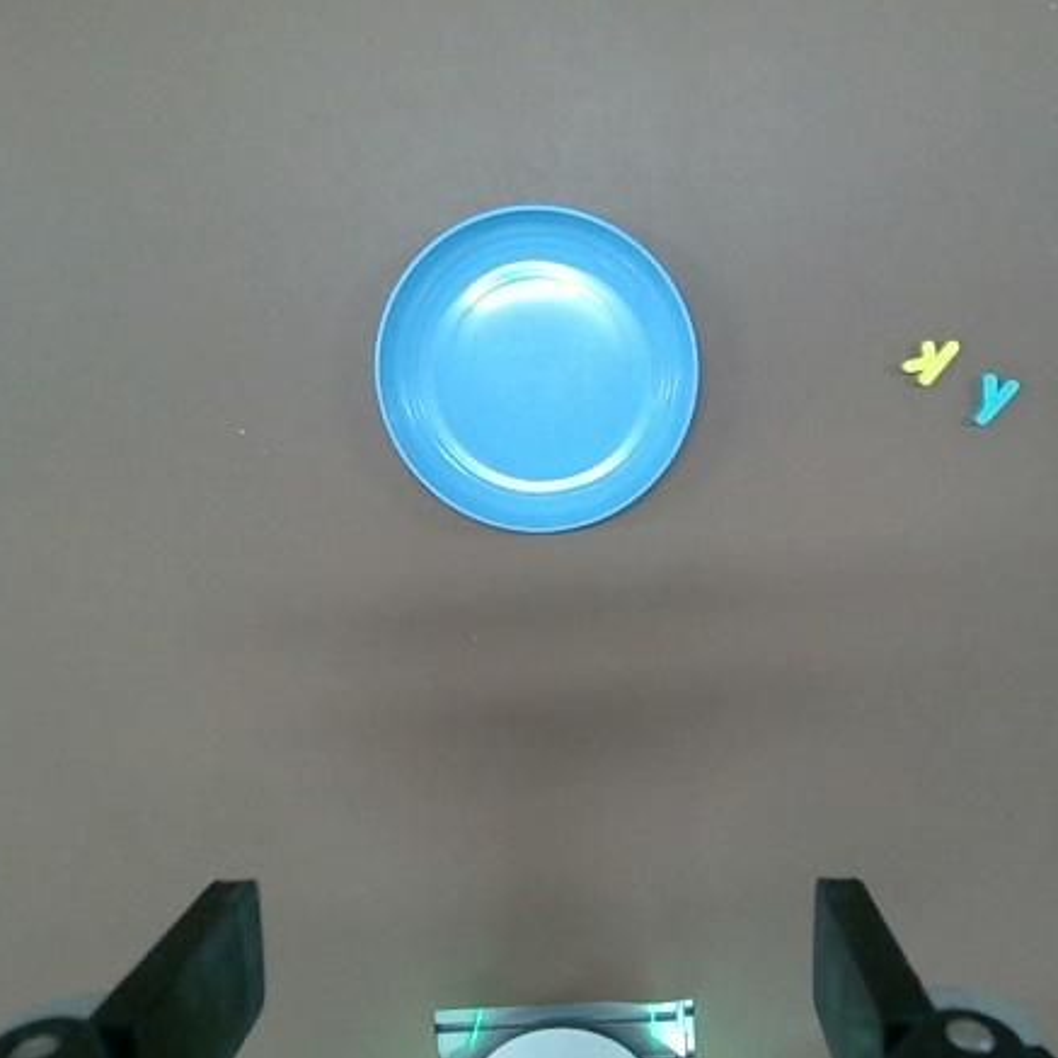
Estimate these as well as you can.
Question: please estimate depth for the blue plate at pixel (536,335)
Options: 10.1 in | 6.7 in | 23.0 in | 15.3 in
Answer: 23.0 in

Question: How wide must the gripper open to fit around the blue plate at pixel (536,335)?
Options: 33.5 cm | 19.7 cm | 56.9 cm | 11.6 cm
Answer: 19.7 cm

